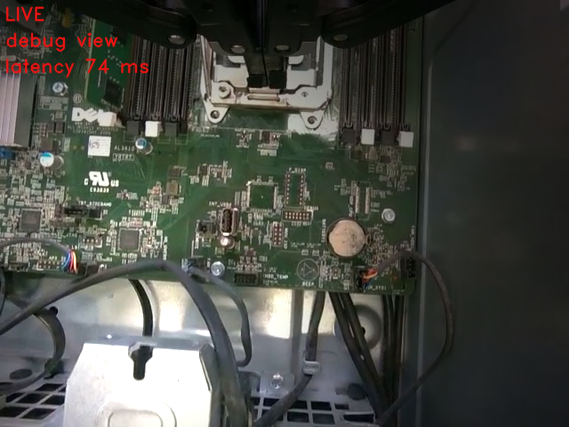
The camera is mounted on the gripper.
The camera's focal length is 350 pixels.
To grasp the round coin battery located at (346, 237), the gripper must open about 0.021 m.
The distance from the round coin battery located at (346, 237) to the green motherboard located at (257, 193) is 0.055 m.
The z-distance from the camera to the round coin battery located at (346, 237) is 0.193 m.
